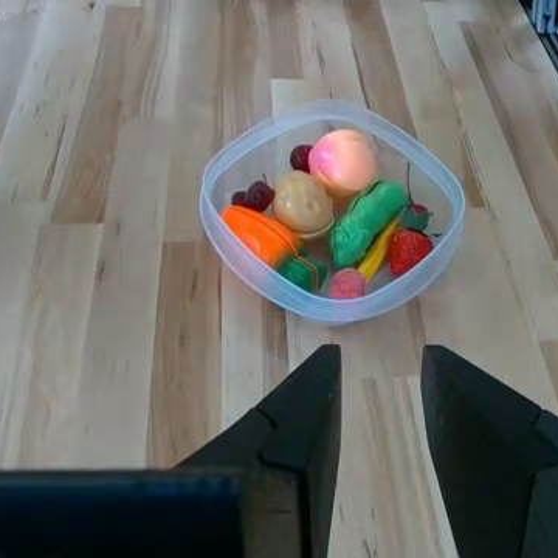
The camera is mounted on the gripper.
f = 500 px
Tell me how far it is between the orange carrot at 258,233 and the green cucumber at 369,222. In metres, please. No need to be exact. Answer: They're about 0.08 metres apart.
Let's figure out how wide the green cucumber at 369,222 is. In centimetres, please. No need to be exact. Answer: Looks like 3 centimetres.
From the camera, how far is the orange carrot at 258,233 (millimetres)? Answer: Approximately 342 millimetres.
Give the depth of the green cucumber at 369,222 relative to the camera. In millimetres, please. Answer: That's 360 millimetres.
